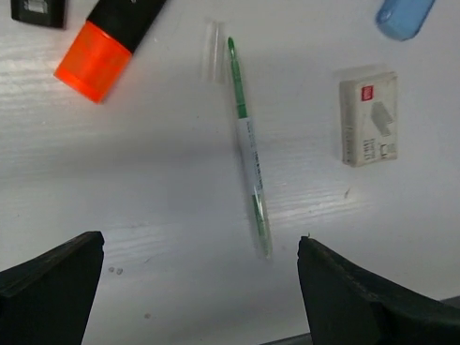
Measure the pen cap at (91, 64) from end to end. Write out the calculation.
Physical size ~ 3.1 cm
Edges: (76, 89), (110, 36)
Size in pixels = sqrt((110 - 76)**2 + (89 - 36)**2) = 63 px
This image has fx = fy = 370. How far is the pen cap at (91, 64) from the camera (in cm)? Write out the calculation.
Distance = focal length * physical size / size in pixels = 370 * 3.1 / 63 = 18.2 cm
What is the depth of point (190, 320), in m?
0.258
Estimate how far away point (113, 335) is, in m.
0.248
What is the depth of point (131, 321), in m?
0.248
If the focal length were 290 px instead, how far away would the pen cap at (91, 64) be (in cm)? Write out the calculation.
Distance = focal length * physical size / size in pixels = 290 * 3.1 / 63 = 14.3 cm
